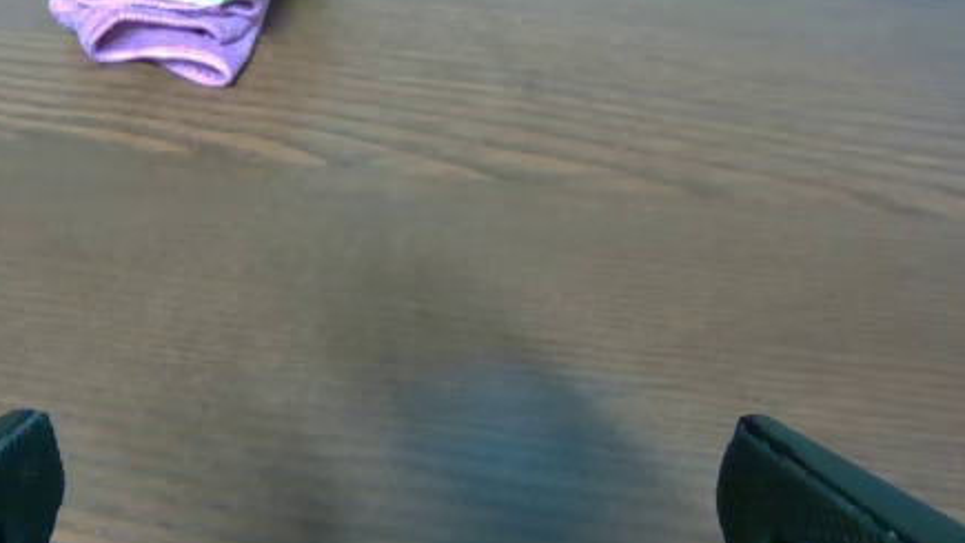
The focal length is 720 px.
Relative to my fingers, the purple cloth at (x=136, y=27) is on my left.
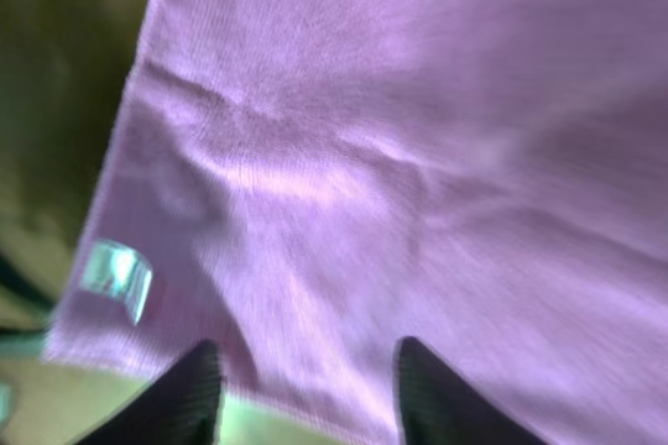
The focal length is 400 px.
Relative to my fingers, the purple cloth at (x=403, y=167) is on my right.
